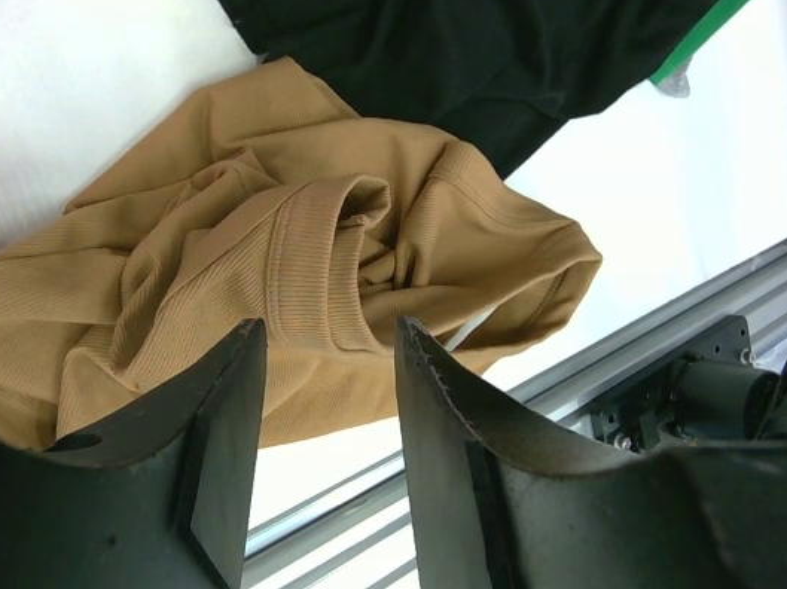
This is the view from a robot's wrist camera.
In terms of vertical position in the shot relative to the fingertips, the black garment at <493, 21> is further up.
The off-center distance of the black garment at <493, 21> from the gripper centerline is 9.0 centimeters to the right.
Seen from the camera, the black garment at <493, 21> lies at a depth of 31.9 centimeters.
